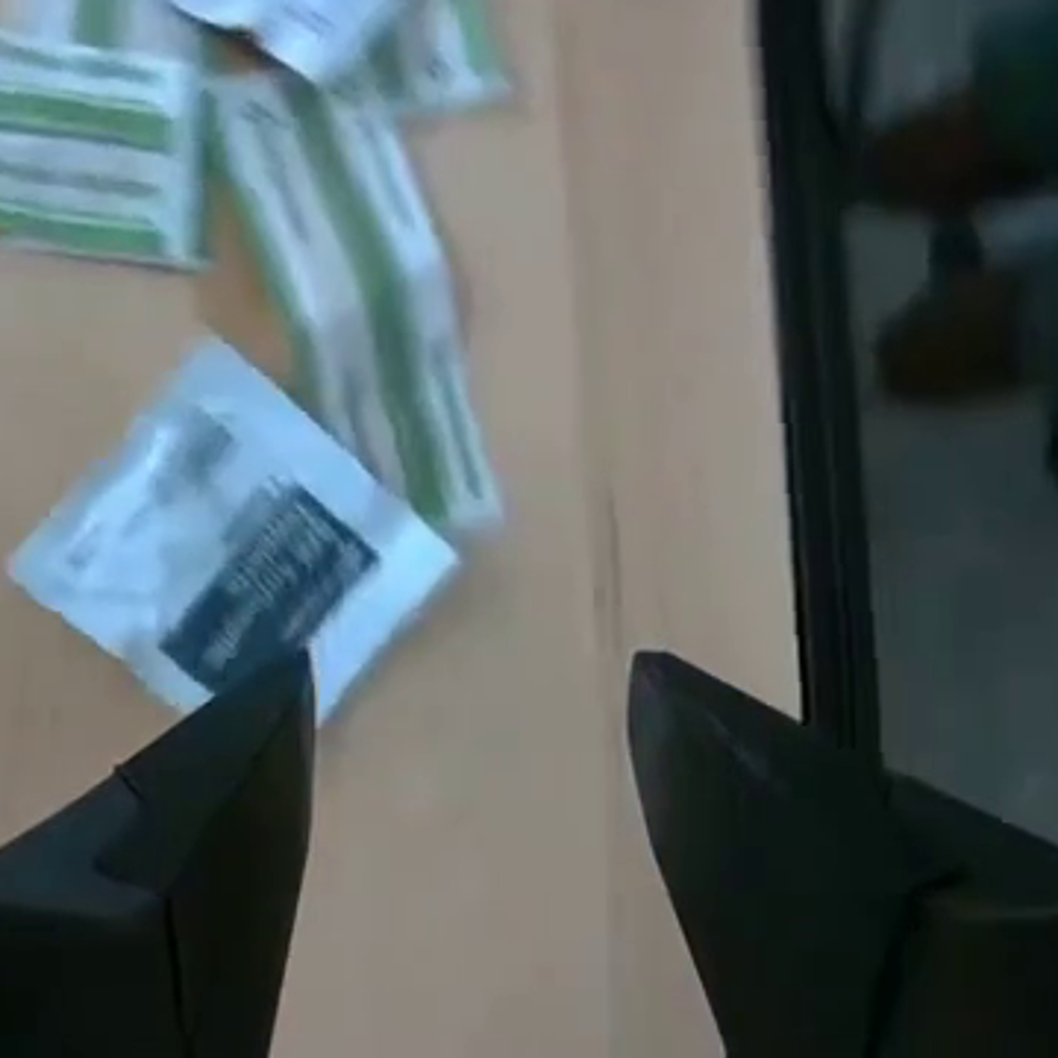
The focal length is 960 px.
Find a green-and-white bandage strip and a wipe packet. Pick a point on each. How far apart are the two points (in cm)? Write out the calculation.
Green-and-white bandage strip: pixel (327, 195), depth ≈ 16.9 cm
Wipe packet: pixel (224, 553), depth ≈ 16.0 cm
Gap across the image ≈ 6.6 cm
Depth gap = 16.9 - 16.0 = 0.9 cm
Distance = √(gap across the image² + depth gap²) = √(6.6² + 0.9²) = 6.7 cm
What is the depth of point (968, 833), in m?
0.065
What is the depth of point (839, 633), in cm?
21.0
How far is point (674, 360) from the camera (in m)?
0.197
